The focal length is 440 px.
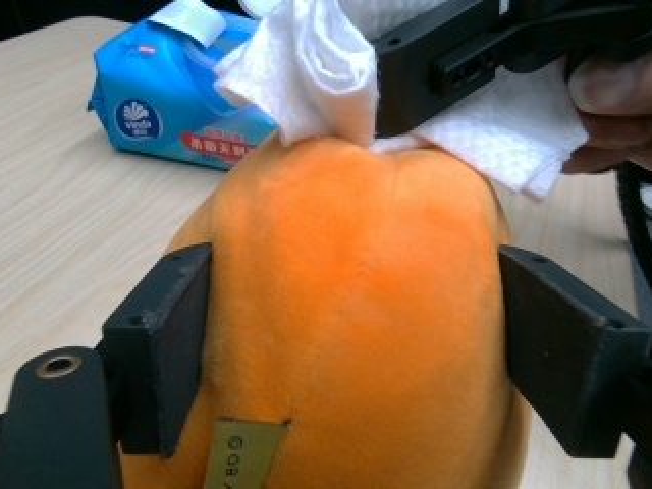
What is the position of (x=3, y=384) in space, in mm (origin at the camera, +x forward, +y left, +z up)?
(177, 134, -58)

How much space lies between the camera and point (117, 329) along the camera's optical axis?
63 mm

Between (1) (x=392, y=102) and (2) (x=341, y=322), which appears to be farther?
(1) (x=392, y=102)

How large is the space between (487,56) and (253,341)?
8.5 centimetres

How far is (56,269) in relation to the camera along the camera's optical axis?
226 millimetres

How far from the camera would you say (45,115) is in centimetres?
34.3

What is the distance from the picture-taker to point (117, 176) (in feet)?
0.947

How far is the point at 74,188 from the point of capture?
0.276 meters

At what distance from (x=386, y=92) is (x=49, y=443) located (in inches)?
3.59

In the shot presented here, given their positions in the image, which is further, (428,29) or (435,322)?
(428,29)

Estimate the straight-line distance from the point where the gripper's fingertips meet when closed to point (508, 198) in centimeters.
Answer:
22.4

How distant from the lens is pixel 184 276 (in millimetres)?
77

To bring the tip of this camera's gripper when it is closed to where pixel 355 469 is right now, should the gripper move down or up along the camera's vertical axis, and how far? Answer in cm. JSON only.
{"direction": "down", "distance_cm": 3.0}

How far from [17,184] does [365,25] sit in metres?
0.272

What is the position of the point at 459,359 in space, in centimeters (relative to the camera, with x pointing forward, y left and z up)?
(7.5, -2.3, -1.9)

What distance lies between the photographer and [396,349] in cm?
7.3

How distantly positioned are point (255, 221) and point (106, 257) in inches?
7.31

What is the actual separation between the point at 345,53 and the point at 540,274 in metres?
0.059

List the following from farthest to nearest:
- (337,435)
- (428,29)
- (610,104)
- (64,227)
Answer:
1. (64,227)
2. (610,104)
3. (428,29)
4. (337,435)

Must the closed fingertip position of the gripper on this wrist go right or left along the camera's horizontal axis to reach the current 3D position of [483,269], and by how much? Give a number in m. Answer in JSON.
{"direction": "right", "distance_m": 0.023}

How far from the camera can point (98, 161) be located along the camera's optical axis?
299 millimetres

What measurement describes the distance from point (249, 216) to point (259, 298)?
0.016 m

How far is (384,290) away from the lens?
0.246ft

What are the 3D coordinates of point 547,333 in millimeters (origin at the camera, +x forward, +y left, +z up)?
(76, -37, -15)

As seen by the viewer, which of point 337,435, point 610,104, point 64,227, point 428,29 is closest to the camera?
point 337,435

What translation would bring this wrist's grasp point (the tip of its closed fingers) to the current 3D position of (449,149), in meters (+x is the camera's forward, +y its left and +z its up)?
(0.005, -0.026, 0.032)

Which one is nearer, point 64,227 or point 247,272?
point 247,272
